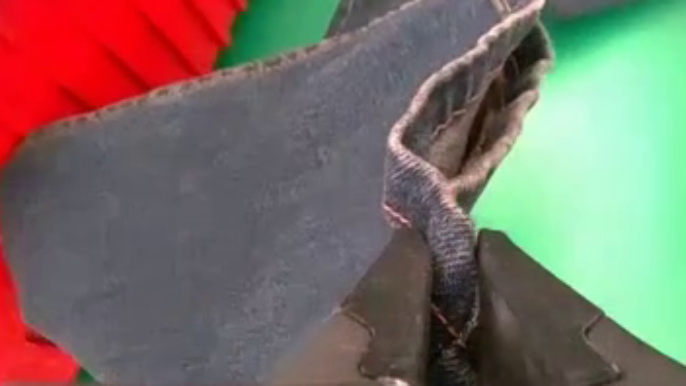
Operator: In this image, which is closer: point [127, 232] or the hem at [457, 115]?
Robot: The hem at [457, 115] is nearer.
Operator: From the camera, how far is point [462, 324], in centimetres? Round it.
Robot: It's about 9 centimetres away.
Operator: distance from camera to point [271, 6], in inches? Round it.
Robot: Around 18 inches.
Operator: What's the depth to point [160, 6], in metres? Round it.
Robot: Roughly 0.34 metres from the viewpoint.
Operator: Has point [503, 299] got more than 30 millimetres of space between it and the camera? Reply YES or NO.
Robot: YES
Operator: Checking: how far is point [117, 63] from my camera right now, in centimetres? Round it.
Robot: It's roughly 32 centimetres from the lens.
